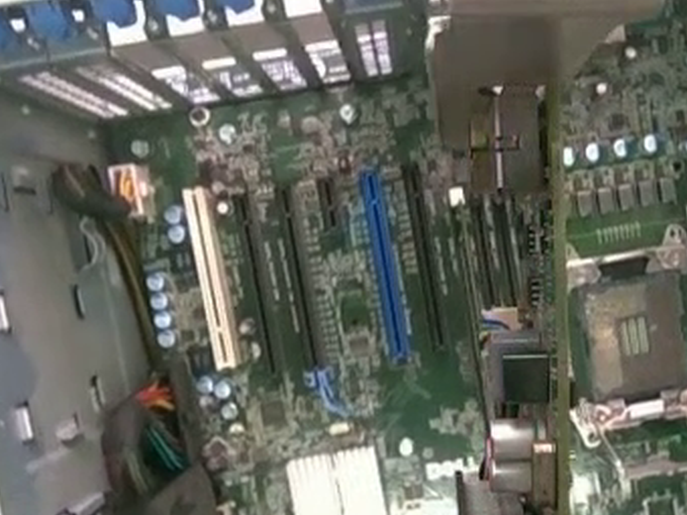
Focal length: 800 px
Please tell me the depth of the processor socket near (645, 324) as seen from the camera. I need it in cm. 37.6
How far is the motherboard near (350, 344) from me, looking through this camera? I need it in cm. 39.2
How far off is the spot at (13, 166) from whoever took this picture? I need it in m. 0.317
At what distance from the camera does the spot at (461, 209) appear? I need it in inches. 15.1
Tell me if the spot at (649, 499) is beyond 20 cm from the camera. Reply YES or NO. YES
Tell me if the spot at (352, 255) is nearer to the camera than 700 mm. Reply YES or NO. YES
